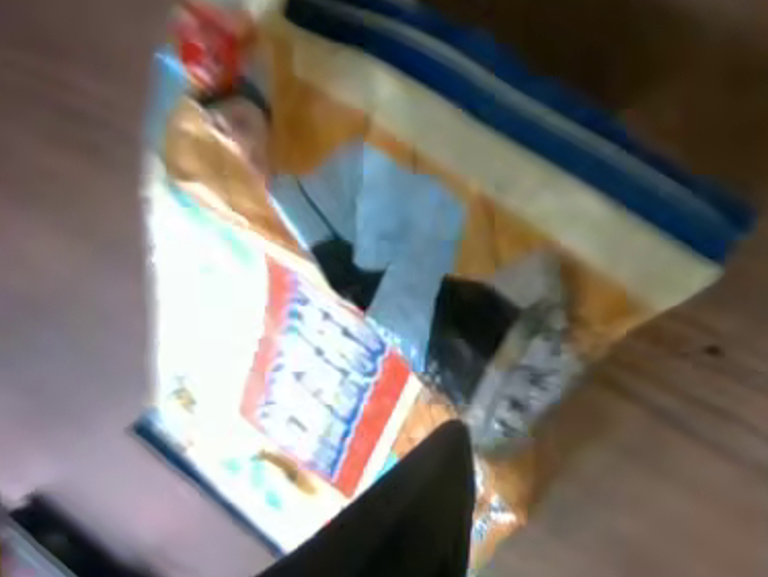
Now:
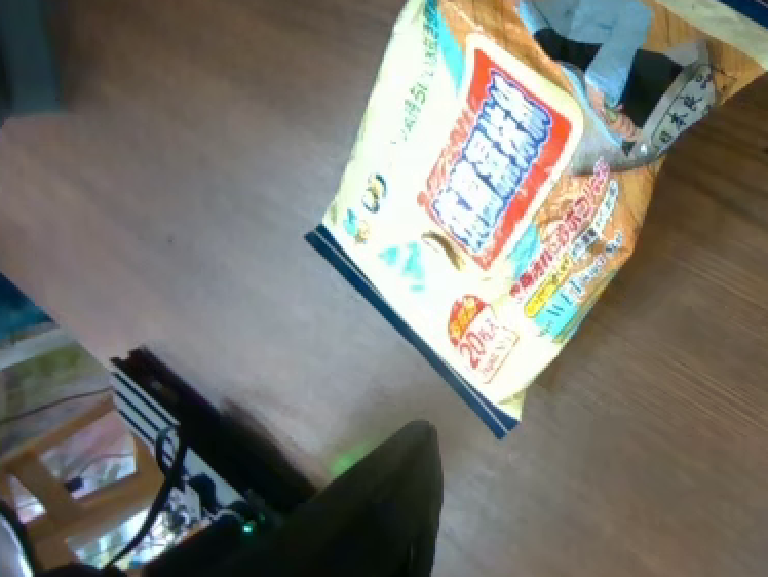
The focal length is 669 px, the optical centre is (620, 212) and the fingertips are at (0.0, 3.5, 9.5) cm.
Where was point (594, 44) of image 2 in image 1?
[373, 271]
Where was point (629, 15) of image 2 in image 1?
[426, 214]
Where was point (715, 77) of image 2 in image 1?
[575, 333]
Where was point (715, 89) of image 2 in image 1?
[578, 352]
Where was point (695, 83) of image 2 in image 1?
[542, 342]
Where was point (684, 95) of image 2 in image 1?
[526, 364]
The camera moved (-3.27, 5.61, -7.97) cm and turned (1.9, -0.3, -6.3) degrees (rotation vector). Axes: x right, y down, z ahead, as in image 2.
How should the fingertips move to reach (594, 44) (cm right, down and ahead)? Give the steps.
In image 1: (373, 271)
Lens distortion: small
With the camera's turn undone = (373, 271) rotated by (-1.9, 0.3, 6.3) degrees = (370, 266)
Parallax in x = 370 − 594 = -224 px
Pixels from centre = 370 − 620 = -250 px
Depth = (focal length × move right − pixels from centre × move ahead) ÷ parallax = (669 × (-3.27) − (-250) × (-7.97)) ÷ (-224) = (-2187.63 − 1992.5) ÷ (-224) = -4180.13 ÷ (-224) = 18.7 cm
Right of the camera = (x − centre x) × depth ÷ focal length = (594 − 620) × 18.7 ÷ 669 = -0.7 cm
Down from the camera = (y − centre y) × depth ÷ focal length = (44 − 212) × 18.7 ÷ 669 = -4.7 cm
Offset = (right, down, depth) − fingertips = (-0.7, -4.7, 18.7) − (0.0, 3.5, 9.5) = (-0.7, -8.2, 9.2) cm
Between the fingers? no
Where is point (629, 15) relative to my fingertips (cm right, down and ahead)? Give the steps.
In image 1: (426, 214)
Lens distortion: small
With the camera's turn undone = (426, 214) rotated by (-1.9, 0.3, 6.3) degrees = (429, 215)
Parallax in x = 429 − 629 = -200 px
Pixels from centre = 429 − 620 = -191 px
Depth = (focal length × move right − pixels from centre × move ahead) ÷ parallax = (669 × (-3.27) − (-191) × (-7.97)) ÷ (-200) = (-2187.63 − 1522.27) ÷ (-200) = -3709.9 ÷ (-200) = 18.5 cm
Right of the camera = (x − centre x) × depth ÷ focal length = (629 − 620) × 18.5 ÷ 669 = 0.2 cm
Down from the camera = (y − centre y) × depth ÷ focal length = (15 − 212) × 18.5 ÷ 669 = -5.4 cm
Offset = (right, down, depth) − fingertips = (0.2, -5.4, 18.5) − (0.0, 3.5, 9.5) = (0.2, -8.9, 9.0) cm
Between the fingers? no
